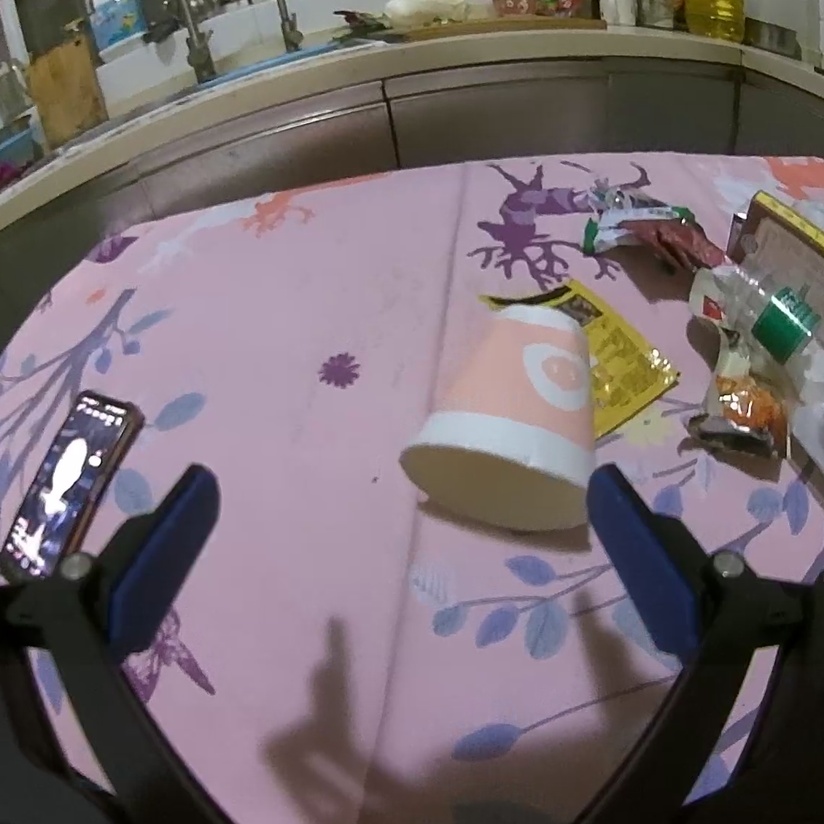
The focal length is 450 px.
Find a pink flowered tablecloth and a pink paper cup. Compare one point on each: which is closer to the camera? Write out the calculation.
Pink flowered tablecloth: at (286, 298), depth ≈ 33.1 cm
Pink paper cup: at (512, 413), depth ≈ 15.6 cm
Compare the depths: 15.6 < 33.1
Closer to the camera: pink paper cup
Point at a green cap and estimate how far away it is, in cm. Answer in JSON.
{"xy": [785, 324], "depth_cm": 16.1}
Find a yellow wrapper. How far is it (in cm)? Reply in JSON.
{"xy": [618, 356], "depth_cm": 22.4}
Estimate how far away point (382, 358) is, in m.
0.27
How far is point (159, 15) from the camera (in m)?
0.72
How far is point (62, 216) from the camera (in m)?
0.52
